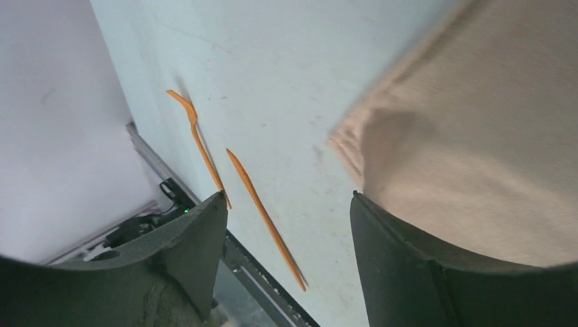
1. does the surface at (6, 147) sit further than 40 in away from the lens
no
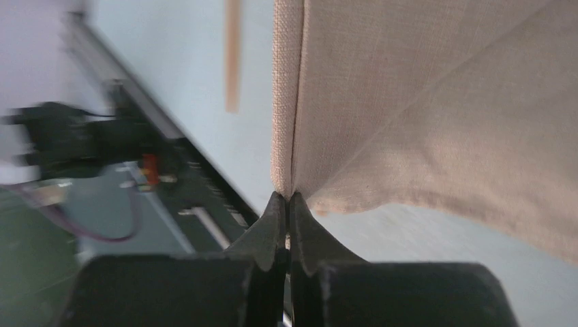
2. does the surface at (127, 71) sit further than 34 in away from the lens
no
